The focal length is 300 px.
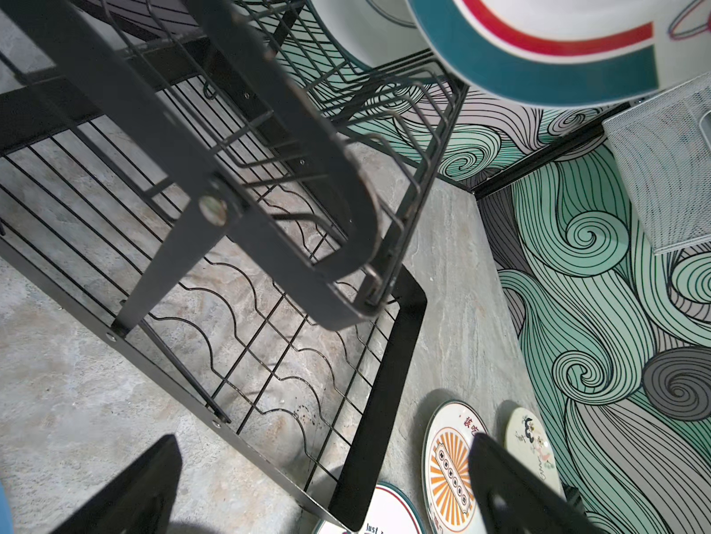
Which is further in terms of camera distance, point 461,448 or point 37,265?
point 461,448

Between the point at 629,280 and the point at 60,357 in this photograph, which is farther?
the point at 629,280

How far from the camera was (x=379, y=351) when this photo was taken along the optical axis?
429 mm

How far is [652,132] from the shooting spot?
0.646 meters

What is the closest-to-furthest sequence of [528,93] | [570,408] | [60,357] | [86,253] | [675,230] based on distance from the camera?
[528,93], [60,357], [86,253], [675,230], [570,408]

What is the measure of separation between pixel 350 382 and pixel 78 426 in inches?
10.01

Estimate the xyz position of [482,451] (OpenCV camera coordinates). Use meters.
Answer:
(0.036, 0.050, 0.091)

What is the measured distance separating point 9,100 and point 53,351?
169 millimetres

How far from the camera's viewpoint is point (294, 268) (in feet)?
0.269

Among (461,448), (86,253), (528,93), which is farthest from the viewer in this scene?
(461,448)

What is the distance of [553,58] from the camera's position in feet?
0.563

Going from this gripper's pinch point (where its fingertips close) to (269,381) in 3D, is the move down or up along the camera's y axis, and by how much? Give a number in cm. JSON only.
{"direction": "down", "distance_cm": 5.9}

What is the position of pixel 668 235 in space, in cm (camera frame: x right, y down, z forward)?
(57.2, -5.4, 61.8)

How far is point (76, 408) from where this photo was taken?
0.664 feet

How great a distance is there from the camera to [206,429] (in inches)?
10.11

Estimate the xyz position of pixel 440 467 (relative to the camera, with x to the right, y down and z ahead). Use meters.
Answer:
(0.120, 0.272, 0.442)

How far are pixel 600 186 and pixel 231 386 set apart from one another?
859 mm

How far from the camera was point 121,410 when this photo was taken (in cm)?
22.0

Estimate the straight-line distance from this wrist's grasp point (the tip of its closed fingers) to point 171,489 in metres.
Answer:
0.046

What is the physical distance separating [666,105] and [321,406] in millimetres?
814

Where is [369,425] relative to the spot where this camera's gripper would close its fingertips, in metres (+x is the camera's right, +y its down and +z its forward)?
(0.024, 0.114, 0.241)

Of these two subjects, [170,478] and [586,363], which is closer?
[170,478]

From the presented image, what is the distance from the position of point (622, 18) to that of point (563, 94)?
3.9 cm

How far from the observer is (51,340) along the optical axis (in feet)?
0.669

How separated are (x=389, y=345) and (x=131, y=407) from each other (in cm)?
29.8

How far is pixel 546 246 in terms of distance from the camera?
2.641 ft

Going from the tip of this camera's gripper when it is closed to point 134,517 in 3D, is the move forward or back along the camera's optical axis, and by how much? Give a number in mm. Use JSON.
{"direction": "back", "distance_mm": 30}
